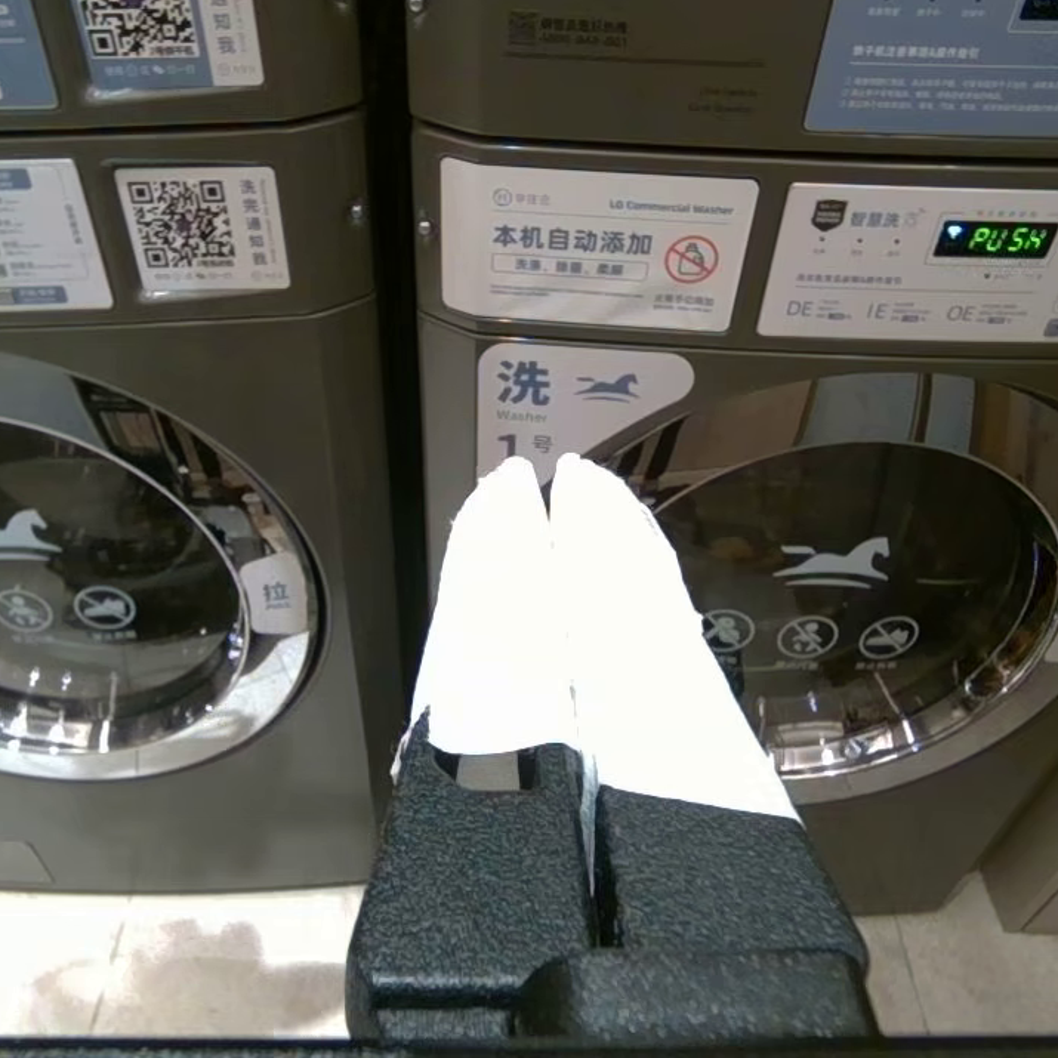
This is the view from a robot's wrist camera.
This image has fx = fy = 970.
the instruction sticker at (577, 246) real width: 4 in
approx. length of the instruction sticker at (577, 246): 8 in
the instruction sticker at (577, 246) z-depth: 24 in
